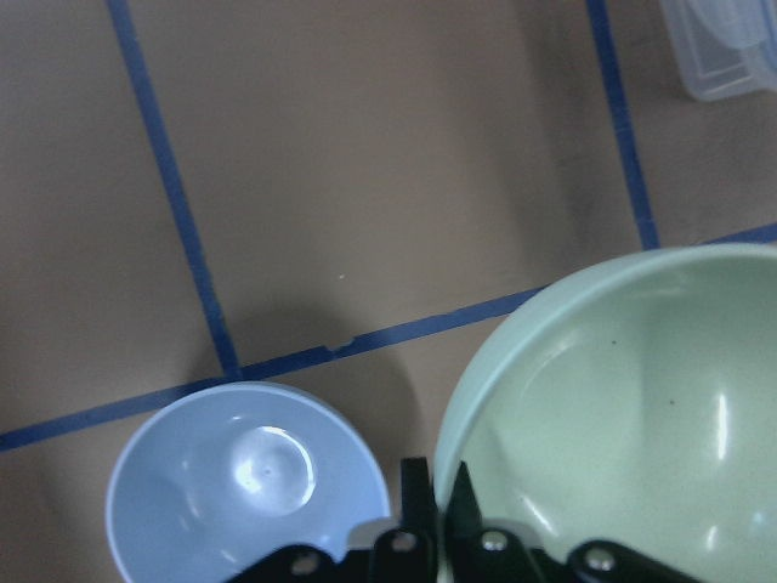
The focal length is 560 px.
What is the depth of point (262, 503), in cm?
32.2
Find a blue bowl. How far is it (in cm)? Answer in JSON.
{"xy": [244, 470], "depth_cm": 31.8}
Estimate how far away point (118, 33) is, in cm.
29.2
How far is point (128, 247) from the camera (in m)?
0.307
